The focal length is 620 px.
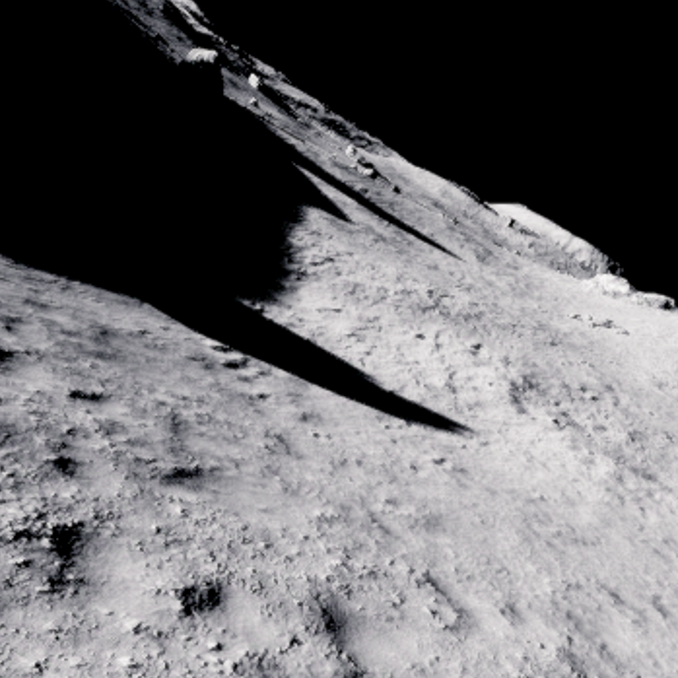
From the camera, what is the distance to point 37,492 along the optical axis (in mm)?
5049

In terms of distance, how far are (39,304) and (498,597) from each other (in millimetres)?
9130

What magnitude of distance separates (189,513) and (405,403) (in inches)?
513

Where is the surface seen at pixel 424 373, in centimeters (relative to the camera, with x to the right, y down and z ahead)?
(323, 137, 2291)

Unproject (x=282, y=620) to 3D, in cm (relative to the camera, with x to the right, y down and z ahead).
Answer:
(-44, 222, 468)

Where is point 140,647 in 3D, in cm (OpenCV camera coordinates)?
(-119, 187, 366)

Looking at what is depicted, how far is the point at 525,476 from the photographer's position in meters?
15.2

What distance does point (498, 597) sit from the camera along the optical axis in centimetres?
732

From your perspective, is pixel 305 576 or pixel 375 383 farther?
pixel 375 383

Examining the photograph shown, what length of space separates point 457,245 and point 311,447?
6147 cm

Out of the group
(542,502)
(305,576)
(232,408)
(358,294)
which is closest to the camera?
(305,576)

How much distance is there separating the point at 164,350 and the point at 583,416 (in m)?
18.2

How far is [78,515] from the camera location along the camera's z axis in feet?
16.3

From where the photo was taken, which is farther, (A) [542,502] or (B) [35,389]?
(A) [542,502]

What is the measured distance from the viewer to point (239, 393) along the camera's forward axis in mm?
12490

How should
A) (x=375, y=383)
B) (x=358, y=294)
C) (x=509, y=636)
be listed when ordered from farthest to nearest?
(x=358, y=294) → (x=375, y=383) → (x=509, y=636)

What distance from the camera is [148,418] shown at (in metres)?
8.29

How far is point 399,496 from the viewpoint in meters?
9.96

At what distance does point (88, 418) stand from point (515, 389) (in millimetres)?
20589

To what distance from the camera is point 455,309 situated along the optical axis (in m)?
35.7

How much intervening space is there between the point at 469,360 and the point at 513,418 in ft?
19.7

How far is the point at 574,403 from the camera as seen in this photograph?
2610 cm

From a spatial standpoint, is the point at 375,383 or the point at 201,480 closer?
the point at 201,480
